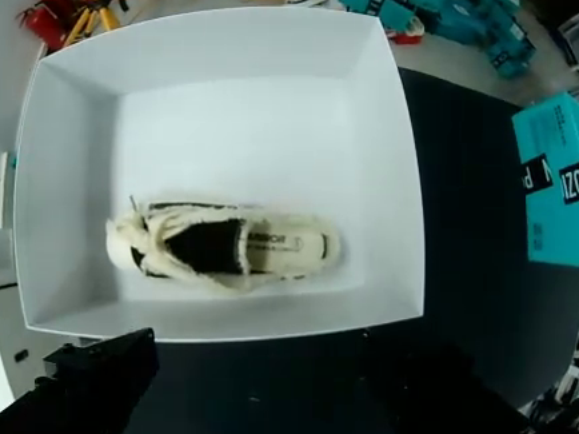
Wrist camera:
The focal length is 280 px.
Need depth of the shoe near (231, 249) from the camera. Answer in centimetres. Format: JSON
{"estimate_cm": 27.7}

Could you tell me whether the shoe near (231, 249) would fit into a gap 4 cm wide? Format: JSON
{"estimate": false}

